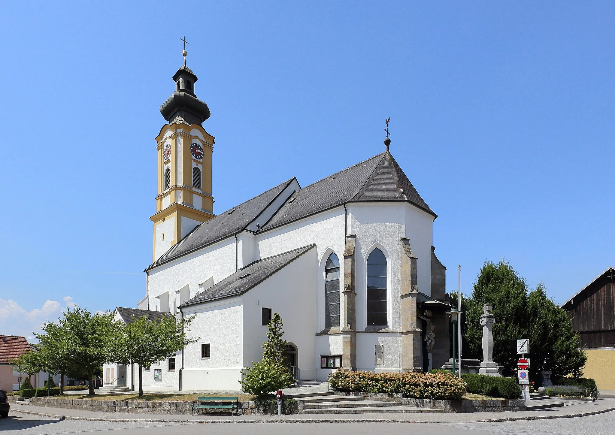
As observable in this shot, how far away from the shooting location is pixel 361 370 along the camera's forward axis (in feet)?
71.1

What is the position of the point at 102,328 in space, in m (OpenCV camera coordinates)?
(-10.08, 5.47, 24.31)

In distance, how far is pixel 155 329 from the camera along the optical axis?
21.8 meters

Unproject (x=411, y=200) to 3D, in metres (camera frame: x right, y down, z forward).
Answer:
(5.18, -0.82, 24.64)

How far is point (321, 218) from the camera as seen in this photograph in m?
26.4

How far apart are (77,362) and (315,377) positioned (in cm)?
1233

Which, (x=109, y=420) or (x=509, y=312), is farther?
(x=509, y=312)

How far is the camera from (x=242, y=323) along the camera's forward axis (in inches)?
891

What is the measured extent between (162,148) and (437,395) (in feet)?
115

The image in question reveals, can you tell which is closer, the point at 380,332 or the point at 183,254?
the point at 380,332

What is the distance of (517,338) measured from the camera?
25.8 meters

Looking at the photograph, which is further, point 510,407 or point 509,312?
point 509,312

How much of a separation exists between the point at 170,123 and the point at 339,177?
20.7 meters

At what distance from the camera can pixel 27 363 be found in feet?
102

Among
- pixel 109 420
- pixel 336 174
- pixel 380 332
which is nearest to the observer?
pixel 109 420

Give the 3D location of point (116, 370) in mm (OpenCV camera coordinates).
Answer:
(-12744, 10175, 32875)

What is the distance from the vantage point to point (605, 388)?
33.4m

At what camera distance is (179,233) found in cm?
4147

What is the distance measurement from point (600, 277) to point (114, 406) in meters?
32.0

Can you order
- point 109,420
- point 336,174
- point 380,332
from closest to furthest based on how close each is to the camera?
point 109,420 → point 380,332 → point 336,174

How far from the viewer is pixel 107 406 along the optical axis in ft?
67.5

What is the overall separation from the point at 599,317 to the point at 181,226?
106ft

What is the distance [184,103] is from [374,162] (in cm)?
2309
